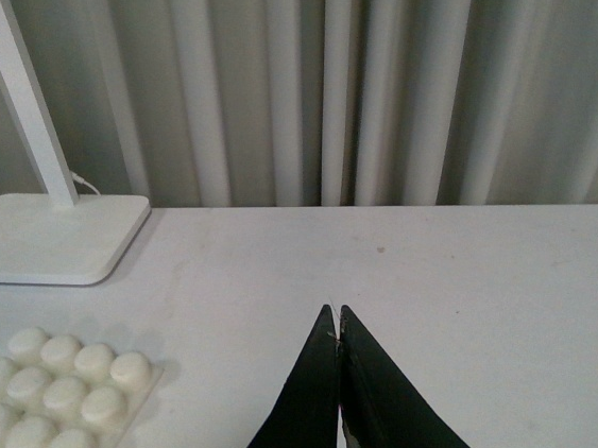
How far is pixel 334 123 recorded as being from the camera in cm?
50.7

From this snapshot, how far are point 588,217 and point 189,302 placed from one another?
482 millimetres

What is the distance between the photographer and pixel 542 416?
299 millimetres

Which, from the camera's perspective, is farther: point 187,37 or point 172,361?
point 187,37

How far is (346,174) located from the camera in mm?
567

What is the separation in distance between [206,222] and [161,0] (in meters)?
0.26

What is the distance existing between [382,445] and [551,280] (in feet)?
1.42

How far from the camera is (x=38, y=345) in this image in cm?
32.8

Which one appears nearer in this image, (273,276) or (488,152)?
(273,276)

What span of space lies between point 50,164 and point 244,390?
1.188ft

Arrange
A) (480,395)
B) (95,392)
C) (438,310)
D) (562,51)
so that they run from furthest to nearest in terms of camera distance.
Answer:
(562,51), (438,310), (480,395), (95,392)

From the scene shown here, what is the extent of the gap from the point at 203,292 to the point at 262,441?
36.9 centimetres

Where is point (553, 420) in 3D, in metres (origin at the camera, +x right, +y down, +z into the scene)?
(0.177, 0.137, 0.296)

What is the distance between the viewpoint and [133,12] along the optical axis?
1.538ft

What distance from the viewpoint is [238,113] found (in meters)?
0.53

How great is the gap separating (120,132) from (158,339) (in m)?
0.29

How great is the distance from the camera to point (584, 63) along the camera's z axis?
19.26 inches

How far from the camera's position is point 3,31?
39.8cm

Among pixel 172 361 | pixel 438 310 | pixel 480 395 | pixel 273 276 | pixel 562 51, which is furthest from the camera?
pixel 562 51

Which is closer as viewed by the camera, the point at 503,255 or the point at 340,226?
the point at 503,255

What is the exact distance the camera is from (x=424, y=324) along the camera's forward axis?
37.5cm

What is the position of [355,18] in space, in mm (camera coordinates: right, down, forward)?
(60, -221, 452)

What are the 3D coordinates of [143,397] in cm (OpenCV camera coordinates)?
(-11.5, 12.9, 31.1)
